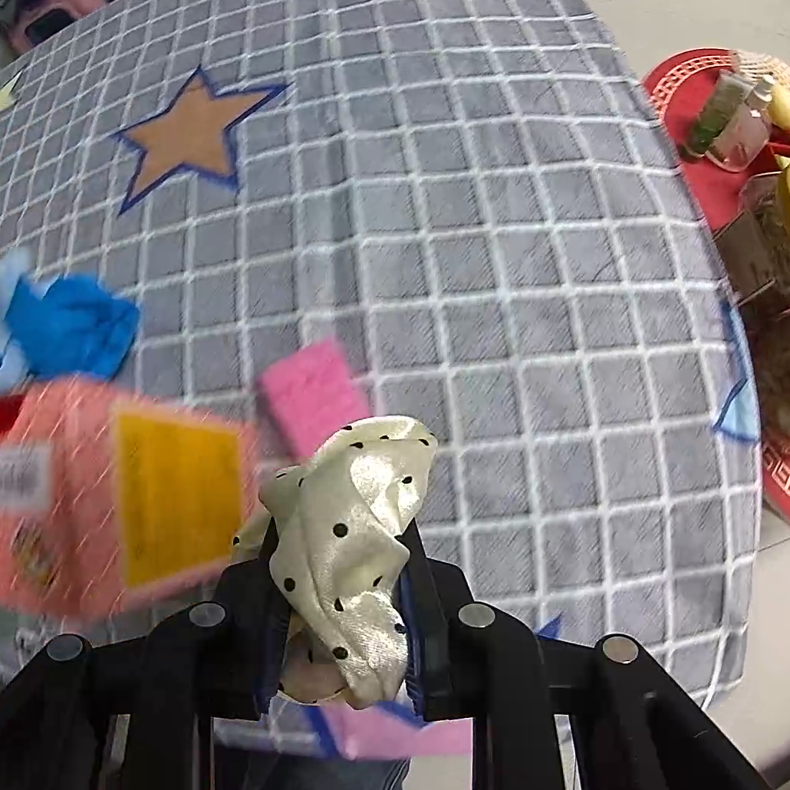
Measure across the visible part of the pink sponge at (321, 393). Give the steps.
Real span ≈ 4.4 cm
Edges: (273, 418), (351, 379)
Span in pixels = sqrt((351 - 273)^2 + (418 - 379)^2) = 87 px
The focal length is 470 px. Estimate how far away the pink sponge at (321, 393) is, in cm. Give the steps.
Distance from the camera = focal length * real span / span in pixels = 470 * 4.4 / 87 = 23.8 cm
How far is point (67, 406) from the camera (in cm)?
12.6
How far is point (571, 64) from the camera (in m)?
0.255
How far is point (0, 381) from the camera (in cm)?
23.3
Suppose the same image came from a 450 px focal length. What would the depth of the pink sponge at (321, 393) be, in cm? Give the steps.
Distance from the camera = focal length * real span / span in pixels = 450 * 4.4 / 87 = 22.8 cm
